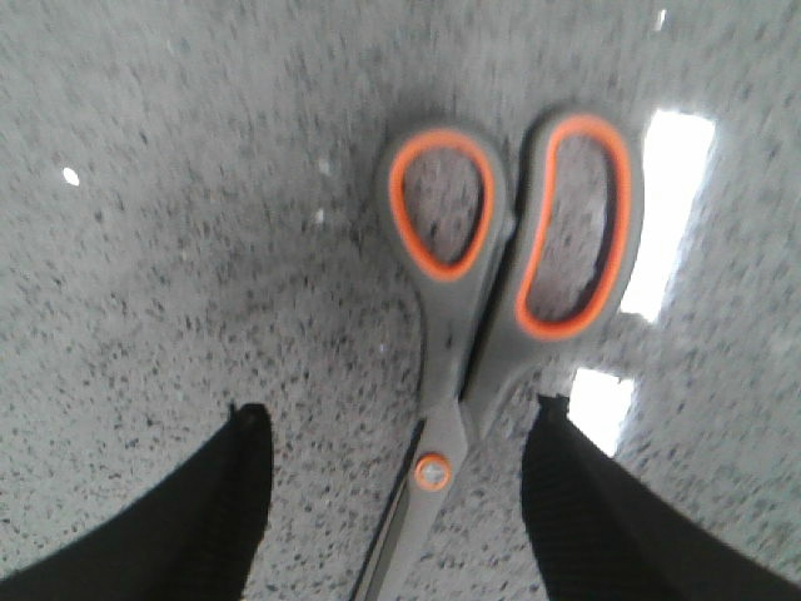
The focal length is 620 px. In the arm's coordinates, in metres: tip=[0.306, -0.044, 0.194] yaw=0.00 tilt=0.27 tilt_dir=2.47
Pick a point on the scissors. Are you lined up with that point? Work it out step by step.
Scissors: at (484, 337)
Where the gripper would land: (446, 339)
Gap right in the picture ≈ 0.011 m
Gap up in the picture ≈ 0.001 m
Picture right, in the arm's axes = (cos(yaw), sin(yaw)) = (cos(0.00), sin(0.00)) = (1.000, 0.000)
Picture up, in the arm's axes = (-sin(yaw), cos(yaw)) = (0.000, 1.000)
Move = gap right × picture right + gap up × picture up = 0.011 × (1.000, 0.000) + 0.001 × (0.000, 1.000) = (0.011, 0.001) m
New position = tip + move = (0.306, -0.044) + (0.011, 0.001) = (0.317, -0.043) m
Length of the move = √(0.011² + 0.001²) = 0.011 m
Lined up (within 0.02 m)? 0.011 < 0.02, so yes
